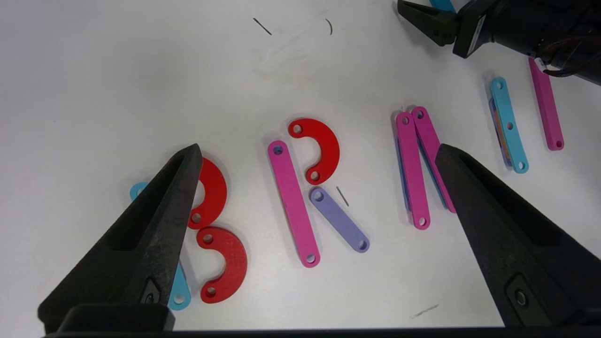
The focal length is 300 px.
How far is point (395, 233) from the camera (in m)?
0.336
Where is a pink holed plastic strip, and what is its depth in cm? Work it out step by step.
Pixel: (293, 201)
Opposite edges: (274, 141), (313, 267)
Size in pixels = sqrt((313 - 274)^2 + (267 - 141)^2) = 132 px
Real size: about 13.2 cm
Depth = focal length * real size / size in pixels = 300 * 13.2 / 132 = 30.0 cm
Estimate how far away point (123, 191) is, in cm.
27.2
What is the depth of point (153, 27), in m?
0.279
